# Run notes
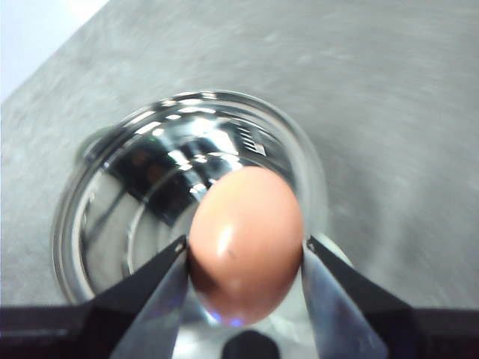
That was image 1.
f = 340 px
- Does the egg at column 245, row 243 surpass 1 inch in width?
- Yes.
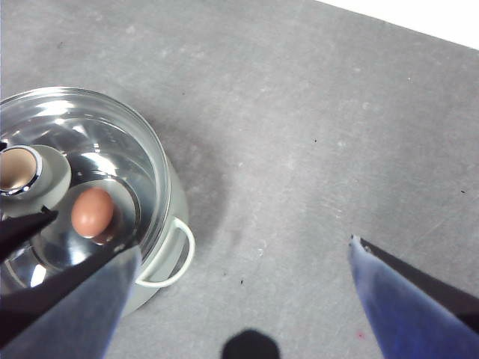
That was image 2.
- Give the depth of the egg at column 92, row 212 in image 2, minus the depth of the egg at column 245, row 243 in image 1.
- 10.9 inches.
